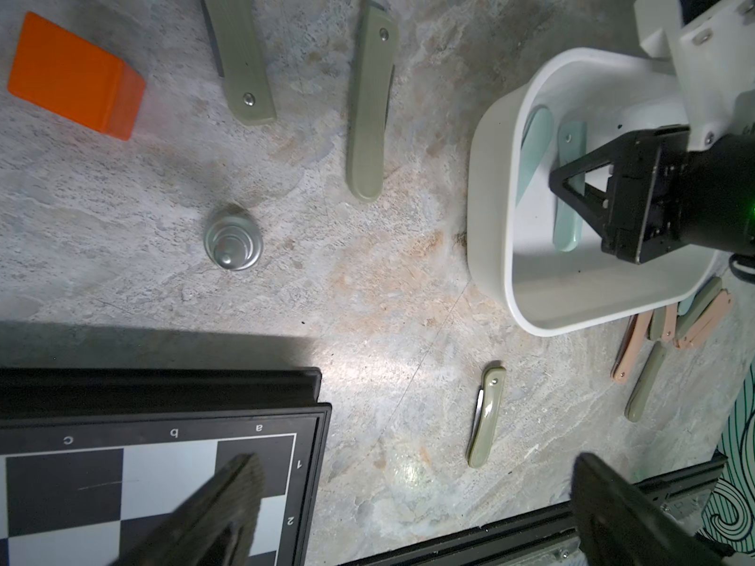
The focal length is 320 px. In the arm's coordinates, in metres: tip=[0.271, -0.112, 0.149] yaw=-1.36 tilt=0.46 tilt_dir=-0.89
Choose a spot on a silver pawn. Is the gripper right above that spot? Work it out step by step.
Silver pawn: pixel (233, 237)
Spot straight below the gripper: (329, 315)
Error right in the picture ≈ -0.049 m
Error up in the picture ≈ 0.054 m
Picture right, in the arm's axes = (cos(yaw), sin(yaw)) = (cos(-1.36), sin(-1.36)) = (0.209, -0.978)
Picture up, in the arm's axes = (-sin(yaw), cos(yaw)) = (0.978, 0.209)
Move = error right × picture right + error up × picture up = -0.049 × (0.209, -0.978) + 0.054 × (0.978, 0.209) = (0.043, 0.059) m
New position = tip + move = (0.271, -0.112) + (0.043, 0.059) = (0.314, -0.053) m
Distance to move = √(0.043² + 0.059²) = 0.073 m
Lined up (within 0.02 m)? 0.073 ≥ 0.02, so no
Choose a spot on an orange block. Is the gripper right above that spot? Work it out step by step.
Orange block: pixel (76, 76)
Spot straight below the gripper: (329, 315)
Error right in the picture ≈ -0.094 m
Error up in the picture ≈ 0.116 m
Picture right, in the arm's axes = (cos(yaw), sin(yaw)) = (cos(-1.36), sin(-1.36)) = (0.209, -0.978)
Picture up, in the arm's axes = (-sin(yaw), cos(yaw)) = (0.978, 0.209)
Move = error right × picture right + error up × picture up = -0.094 × (0.209, -0.978) + 0.116 × (0.978, 0.209) = (0.094, 0.116) m
New position = tip + move = (0.271, -0.112) + (0.094, 0.116) = (0.365, 0.004) m
Distance to move = √(0.094² + 0.116²) = 0.149 m
Lined up (within 0.02 m)? 0.149 ≥ 0.02, so no
